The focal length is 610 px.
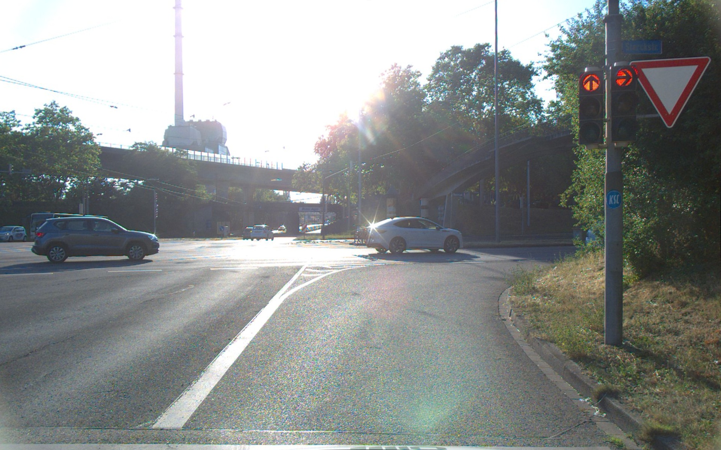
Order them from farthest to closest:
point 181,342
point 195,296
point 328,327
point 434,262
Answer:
point 434,262, point 195,296, point 328,327, point 181,342

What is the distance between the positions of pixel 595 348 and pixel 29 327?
7710mm

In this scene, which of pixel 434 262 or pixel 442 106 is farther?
pixel 442 106

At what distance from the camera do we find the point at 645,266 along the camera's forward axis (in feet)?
36.0

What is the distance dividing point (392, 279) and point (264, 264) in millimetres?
6464

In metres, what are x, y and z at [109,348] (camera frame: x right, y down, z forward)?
(-3.12, 1.47, 7.37)

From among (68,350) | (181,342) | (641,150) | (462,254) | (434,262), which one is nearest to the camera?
(68,350)

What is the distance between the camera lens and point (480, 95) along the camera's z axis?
2921 inches

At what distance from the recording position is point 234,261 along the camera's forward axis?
73.0 feet

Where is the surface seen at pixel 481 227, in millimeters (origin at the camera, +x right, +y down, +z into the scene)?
(13805, 632, 72730)

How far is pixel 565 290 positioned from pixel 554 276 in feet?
11.1

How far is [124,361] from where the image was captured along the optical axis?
6.66 m

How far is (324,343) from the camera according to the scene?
7531mm

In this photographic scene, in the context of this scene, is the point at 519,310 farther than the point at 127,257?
No

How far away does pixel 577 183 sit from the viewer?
12789mm

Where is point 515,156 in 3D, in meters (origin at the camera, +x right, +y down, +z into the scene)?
(11.90, -4.90, 48.46)

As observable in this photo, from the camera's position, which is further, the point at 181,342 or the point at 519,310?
the point at 519,310

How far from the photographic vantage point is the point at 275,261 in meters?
22.9

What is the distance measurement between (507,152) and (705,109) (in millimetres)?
40242

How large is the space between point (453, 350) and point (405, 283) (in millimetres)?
7644

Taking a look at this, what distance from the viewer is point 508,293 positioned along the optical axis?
13.2 meters

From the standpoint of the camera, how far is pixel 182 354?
7014 millimetres

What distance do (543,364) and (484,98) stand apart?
69.4 m
